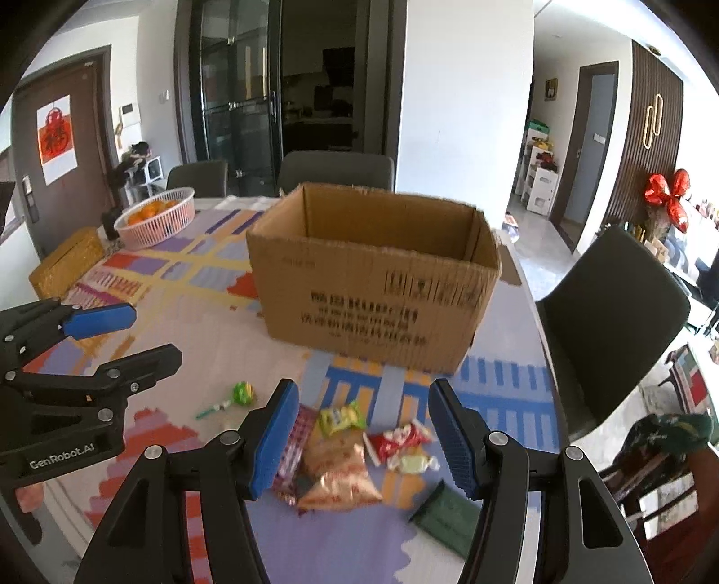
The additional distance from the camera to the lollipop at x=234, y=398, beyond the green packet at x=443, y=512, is 74 mm.
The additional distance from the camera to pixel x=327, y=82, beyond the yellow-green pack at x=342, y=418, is 2444 mm.
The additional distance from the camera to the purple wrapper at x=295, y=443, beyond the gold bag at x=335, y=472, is 48 mm.
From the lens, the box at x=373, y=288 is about 240 mm away.
